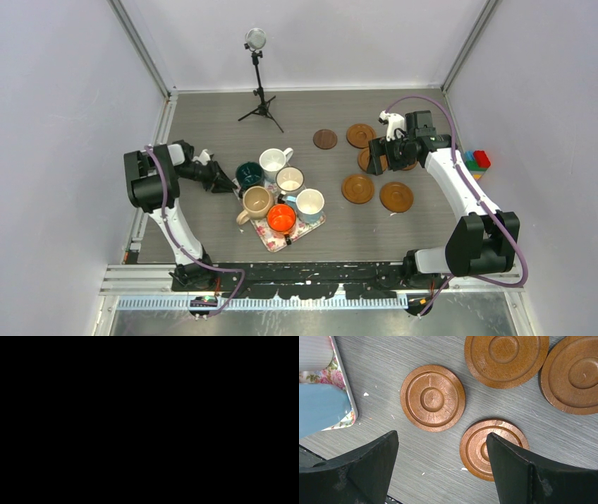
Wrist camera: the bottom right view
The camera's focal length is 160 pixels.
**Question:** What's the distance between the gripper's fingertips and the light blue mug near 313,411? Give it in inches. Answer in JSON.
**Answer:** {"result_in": 8.5}

